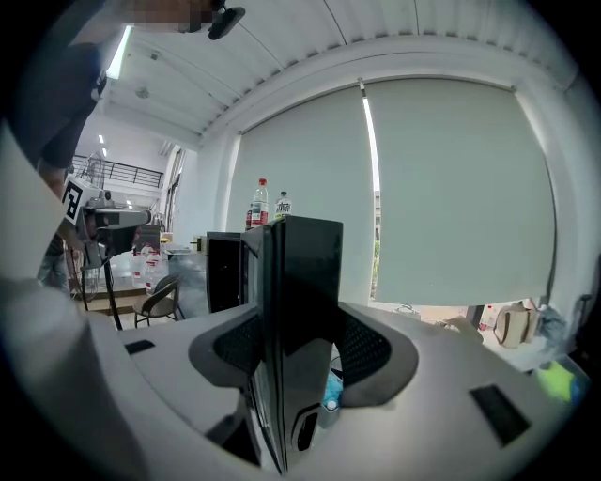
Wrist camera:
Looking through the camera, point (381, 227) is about 91 centimeters away.
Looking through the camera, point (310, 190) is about 120 centimeters away.
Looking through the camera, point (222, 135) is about 174 centimeters away.
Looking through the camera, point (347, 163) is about 104 centimeters away.
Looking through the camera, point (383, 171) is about 90 centimeters away.
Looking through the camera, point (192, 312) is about 131 centimeters away.
